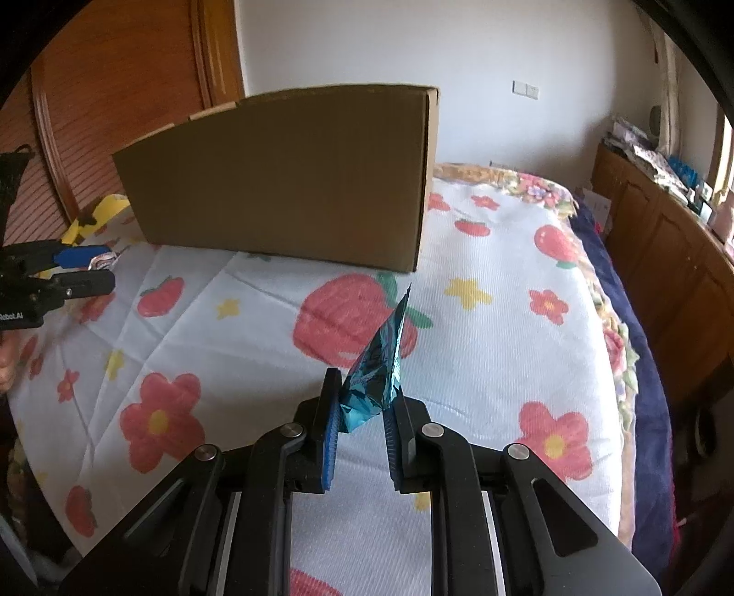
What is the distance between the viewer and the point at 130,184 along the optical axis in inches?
7.86

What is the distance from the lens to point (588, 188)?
1345mm

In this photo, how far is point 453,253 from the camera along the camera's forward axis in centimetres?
21.8

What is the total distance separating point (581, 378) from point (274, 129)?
24.2cm

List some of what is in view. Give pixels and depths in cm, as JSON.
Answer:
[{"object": "bed", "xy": [482, 257], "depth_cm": 21.3}, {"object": "teal candy wrapper", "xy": [379, 367], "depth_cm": 9.4}]

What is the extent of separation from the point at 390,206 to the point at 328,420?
13.1cm

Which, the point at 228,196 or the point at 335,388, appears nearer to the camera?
the point at 335,388

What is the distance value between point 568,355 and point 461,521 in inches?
5.97

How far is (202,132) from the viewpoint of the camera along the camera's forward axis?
0.489ft

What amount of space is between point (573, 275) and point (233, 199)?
29.0 cm

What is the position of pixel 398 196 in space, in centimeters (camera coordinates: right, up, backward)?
(2.4, 6.4, -16.0)

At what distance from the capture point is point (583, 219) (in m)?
0.77

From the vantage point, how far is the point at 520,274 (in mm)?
198

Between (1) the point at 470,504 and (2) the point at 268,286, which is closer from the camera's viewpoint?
(1) the point at 470,504

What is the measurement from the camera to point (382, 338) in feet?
0.33

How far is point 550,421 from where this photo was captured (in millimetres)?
116

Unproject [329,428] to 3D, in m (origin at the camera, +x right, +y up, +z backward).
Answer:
(-0.009, -0.038, -0.080)

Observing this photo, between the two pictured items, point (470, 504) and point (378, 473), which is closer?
point (470, 504)
